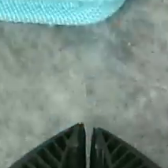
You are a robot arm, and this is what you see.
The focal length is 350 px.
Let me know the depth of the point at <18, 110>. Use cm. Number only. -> 13.9
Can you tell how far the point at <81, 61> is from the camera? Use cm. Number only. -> 14.0
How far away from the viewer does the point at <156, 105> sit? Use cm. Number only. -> 13.8
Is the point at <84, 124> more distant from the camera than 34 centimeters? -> No
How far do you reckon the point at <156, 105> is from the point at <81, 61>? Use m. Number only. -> 0.034
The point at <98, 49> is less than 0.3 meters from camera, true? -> Yes
